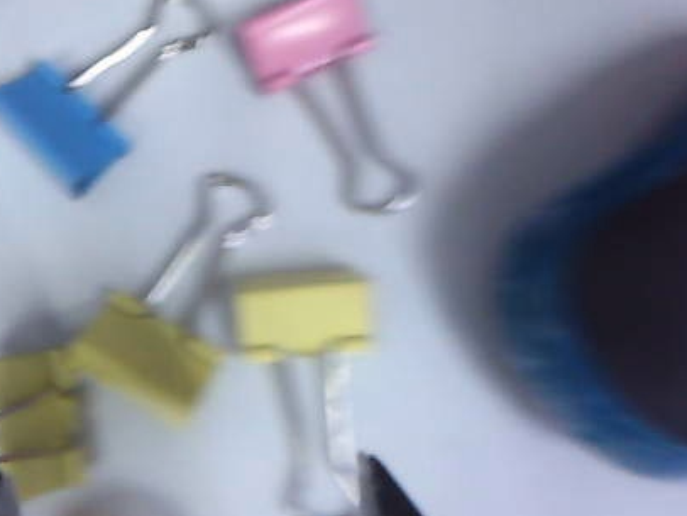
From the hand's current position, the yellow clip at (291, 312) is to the right.
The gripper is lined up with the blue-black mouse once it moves 0.072 metres to the right and 0.004 metres up.
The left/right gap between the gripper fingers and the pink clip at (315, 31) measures 0.020 metres to the right.
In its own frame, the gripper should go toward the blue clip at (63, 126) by 0.031 metres to the left and 0.013 metres up.
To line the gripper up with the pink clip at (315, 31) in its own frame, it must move 0.028 metres up.
